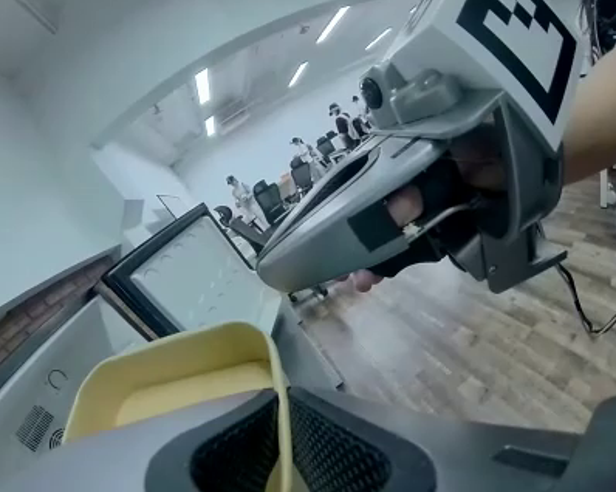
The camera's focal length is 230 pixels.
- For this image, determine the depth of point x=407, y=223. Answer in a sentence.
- Point x=407, y=223 sits 4.2 in from the camera.
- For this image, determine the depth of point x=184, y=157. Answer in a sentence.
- Point x=184, y=157 sits 168.0 in from the camera.
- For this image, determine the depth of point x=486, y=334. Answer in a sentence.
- Point x=486, y=334 sits 42.0 in from the camera.
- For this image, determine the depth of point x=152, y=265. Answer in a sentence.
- Point x=152, y=265 sits 17.8 in from the camera.
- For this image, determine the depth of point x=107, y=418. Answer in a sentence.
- Point x=107, y=418 sits 4.3 in from the camera.
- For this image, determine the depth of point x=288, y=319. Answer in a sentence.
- Point x=288, y=319 sits 31.9 in from the camera.
